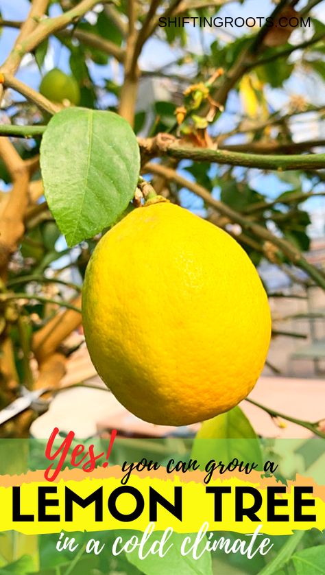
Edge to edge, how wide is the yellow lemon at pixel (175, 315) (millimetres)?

75 millimetres, roughly.

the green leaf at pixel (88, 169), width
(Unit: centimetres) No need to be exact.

Roughly 4 centimetres.

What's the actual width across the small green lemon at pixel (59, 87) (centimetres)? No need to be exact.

Probably around 3 centimetres.

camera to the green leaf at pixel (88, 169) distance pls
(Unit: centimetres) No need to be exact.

Close to 29 centimetres.

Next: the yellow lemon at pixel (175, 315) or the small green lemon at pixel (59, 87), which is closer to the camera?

Going with the yellow lemon.

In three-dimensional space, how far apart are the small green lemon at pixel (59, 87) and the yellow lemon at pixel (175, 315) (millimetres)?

Approximately 274 millimetres.

